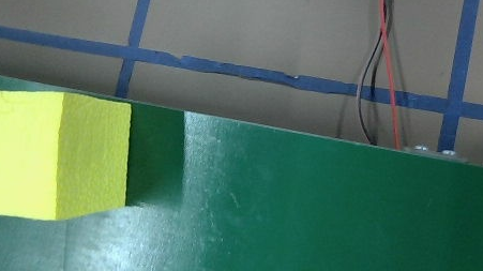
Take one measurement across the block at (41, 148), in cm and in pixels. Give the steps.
Physical size ≈ 6.1 cm
Edges: (37, 219), (45, 93)
Size in pixels = √((45 - 37)² + (219 - 93)²) = 126 px
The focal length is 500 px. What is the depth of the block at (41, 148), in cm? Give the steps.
Depth = focal length · physical size / size in pixels = 500 · 6.1 / 126 = 24.2 cm
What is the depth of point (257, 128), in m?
0.28
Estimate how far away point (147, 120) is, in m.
0.29
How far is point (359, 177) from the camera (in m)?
0.26
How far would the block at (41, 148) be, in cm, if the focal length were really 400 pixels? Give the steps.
Depth = focal length · physical size / size in pixels = 400 · 6.1 / 126 = 19.4 cm
